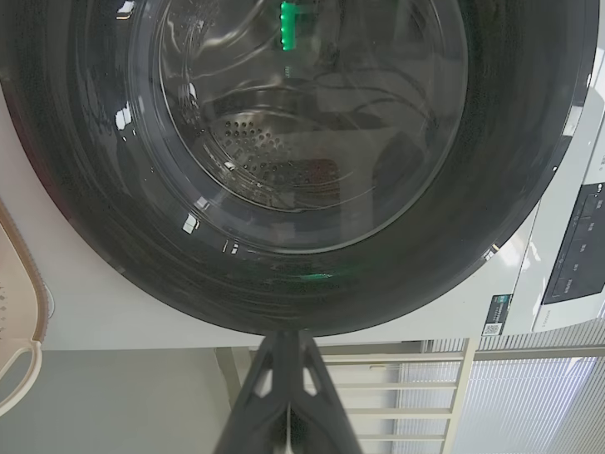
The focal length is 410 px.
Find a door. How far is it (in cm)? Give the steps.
Pixel: (87, 192)
Opposite edges: (30, 160), (551, 160)
Size in the image = 551 - 30 = 521 px
Physical size: about 45.8 cm
Depth = focal length * physical size / size in the image = 410 * 45.8 / 521 = 36.0 cm
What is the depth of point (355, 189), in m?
0.418
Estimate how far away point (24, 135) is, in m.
0.353
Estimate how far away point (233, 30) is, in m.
0.370
